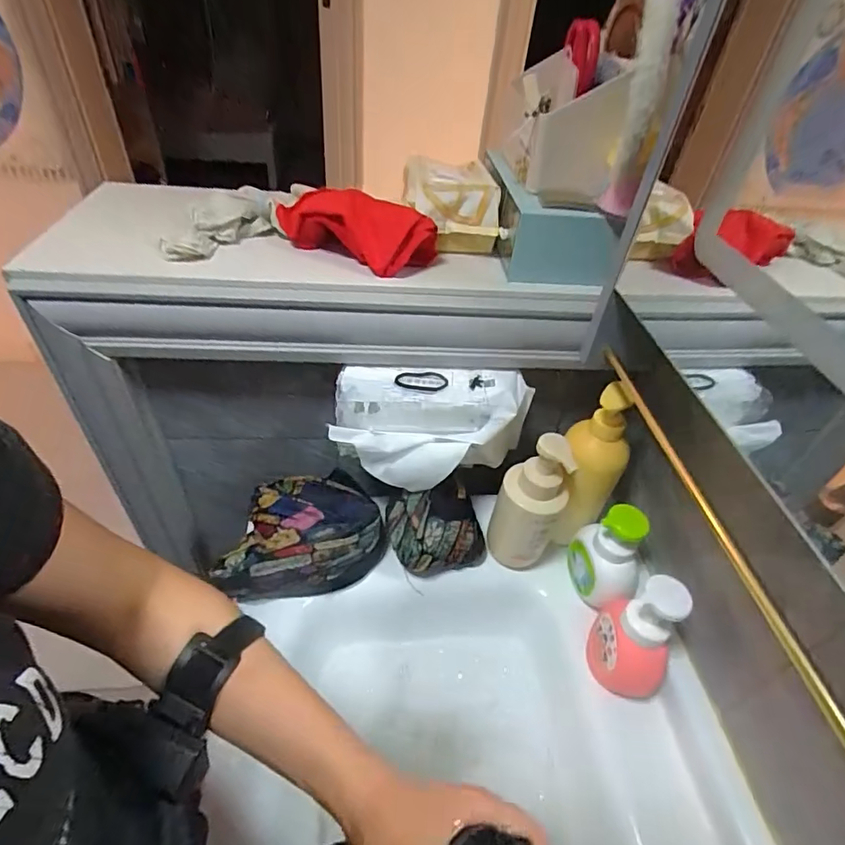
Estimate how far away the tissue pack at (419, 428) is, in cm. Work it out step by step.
Edges: (328, 426), (522, 430)
Physical span ~ 22.9 cm
Apparent span = sqrt((522 - 328)**2 + (430 - 426)**2) = 194 px
Focal length ~ 500 px
Depth = focal length * physical span / apparent span = 500 * 22.9 / 194 = 59.0 cm
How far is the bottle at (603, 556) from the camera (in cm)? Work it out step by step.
Edges: (611, 506), (610, 601)
Physical span ~ 11.2 cm
Apparent span = sqrt((611 - 610)**2 + (601 - 506)**2) = 95 px
Depth = focal length * physical span / apparent span = 500 * 11.2 / 95 = 58.9 cm
